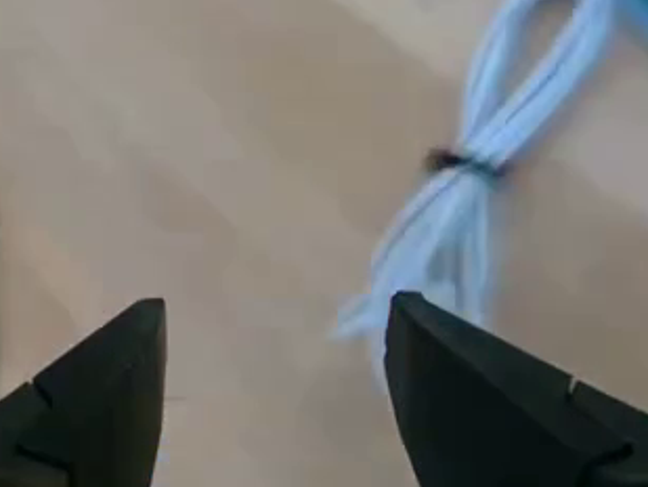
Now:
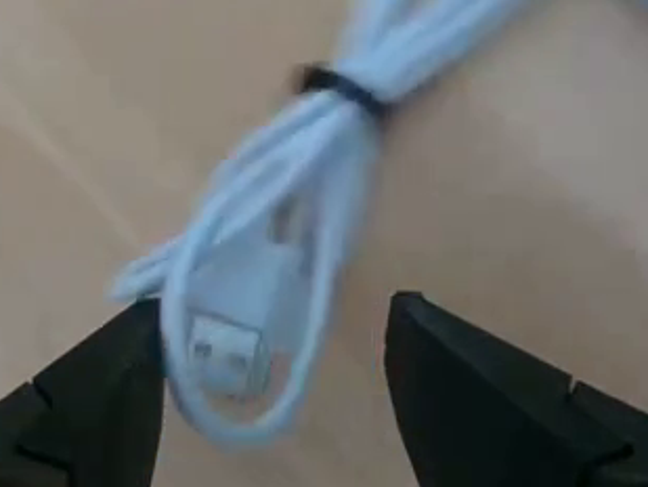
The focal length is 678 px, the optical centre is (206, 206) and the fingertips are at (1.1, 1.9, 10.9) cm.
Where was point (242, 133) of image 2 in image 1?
[396, 205]
